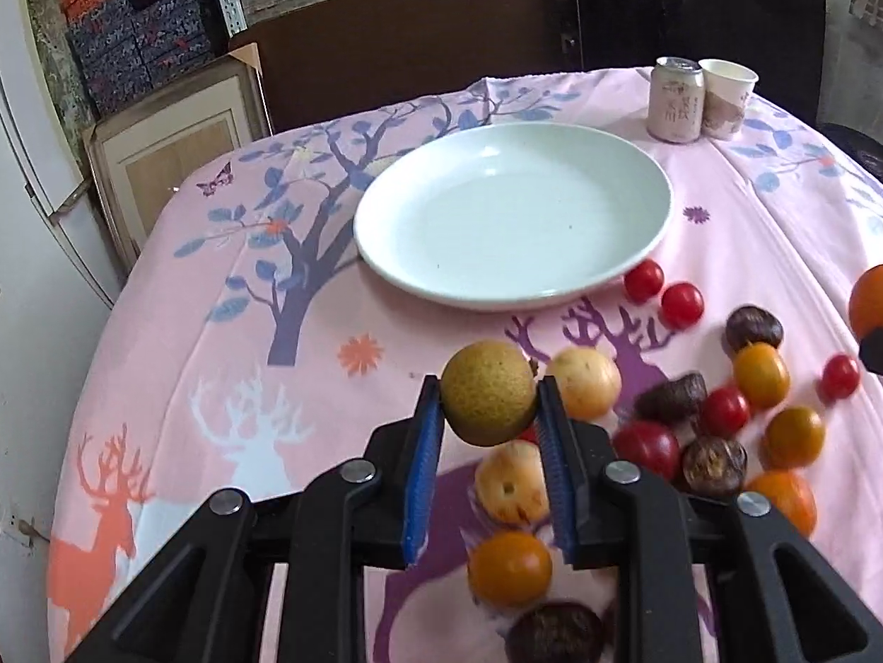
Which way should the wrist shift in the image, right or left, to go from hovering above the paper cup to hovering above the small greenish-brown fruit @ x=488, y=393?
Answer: Left
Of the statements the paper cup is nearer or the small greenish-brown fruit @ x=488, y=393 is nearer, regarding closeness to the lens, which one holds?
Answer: The small greenish-brown fruit is nearer
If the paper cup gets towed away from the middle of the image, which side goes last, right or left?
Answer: Left
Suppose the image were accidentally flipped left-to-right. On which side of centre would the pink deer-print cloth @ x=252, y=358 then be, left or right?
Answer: Right
